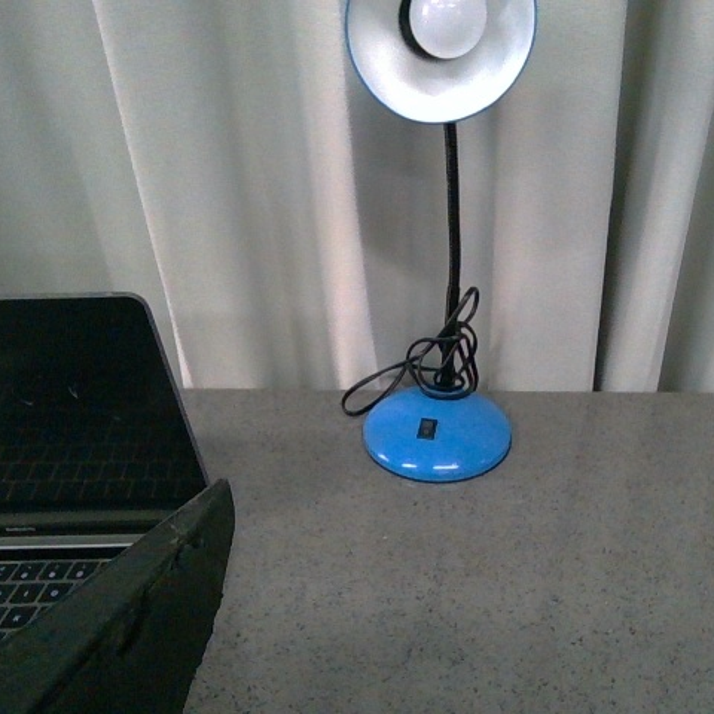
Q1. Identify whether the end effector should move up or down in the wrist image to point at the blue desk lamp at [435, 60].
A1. up

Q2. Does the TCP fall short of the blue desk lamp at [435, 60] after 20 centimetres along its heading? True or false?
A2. true

